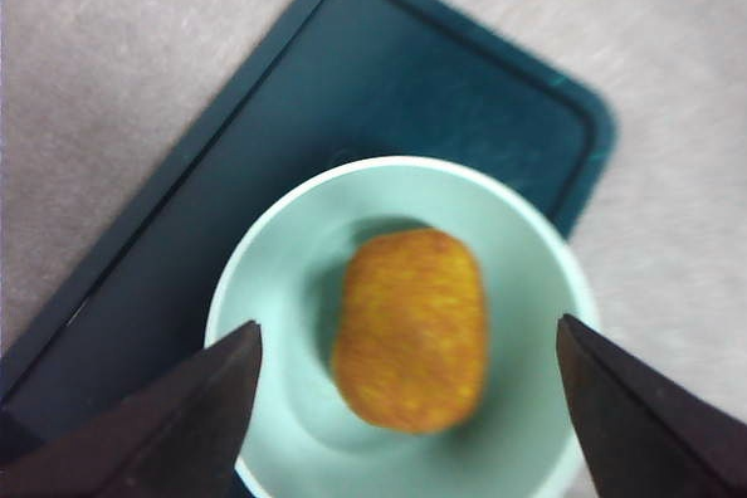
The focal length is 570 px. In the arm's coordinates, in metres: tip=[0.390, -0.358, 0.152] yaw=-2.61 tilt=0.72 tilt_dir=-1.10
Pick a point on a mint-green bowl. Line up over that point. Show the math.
Mint-green bowl: pixel (272, 309)
Spot straight below the gripper: (405, 361)
Gap right in the image ≈ -0.048 m
Gap up in the image ≈ 0.020 m
Image right, in the arm's axes = (cos(yaw), sin(yaw)) = (cos(-2.61), sin(-2.61)) = (-0.862, -0.507)
Image up, in the arm's axes = (-sin(yaw), cos(yaw)) = (0.507, -0.862)
Move = gap right × image right + gap up × image up = -0.048 × (-0.862, -0.507) + 0.020 × (0.507, -0.862) = (0.052, 0.007) m
New position = tip + move = (0.390, -0.358) + (0.052, 0.007) = (0.442, -0.351) m
Length of the move = √(0.052² + 0.007²) = 0.052 m
Lined up to begin with (within 0.02 m)? 0.052 ≥ 0.02, so no
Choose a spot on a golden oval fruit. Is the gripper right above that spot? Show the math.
Golden oval fruit: pixel (410, 328)
Spot straight below the gripper: (405, 361)
Gap right in the image ≈ 0.002 m
Gap up in the image ≈ 0.011 m
Image right, in the arm's axes = (cos(yaw), sin(yaw)) = (cos(-2.61), sin(-2.61)) = (-0.862, -0.507)
Image up, in the arm's axes = (-sin(yaw), cos(yaw)) = (0.507, -0.862)
Move = gap right × image right + gap up × image up = 0.002 × (-0.862, -0.507) + 0.011 × (0.507, -0.862) = (0.004, -0.010) m
New position = tip + move = (0.390, -0.358) + (0.004, -0.010) = (0.394, -0.368) m
Length of the move = √(0.004² + (-0.010)²) = 0.011 m
Lined up (within 0.02 m)? 0.011 < 0.02, so yes
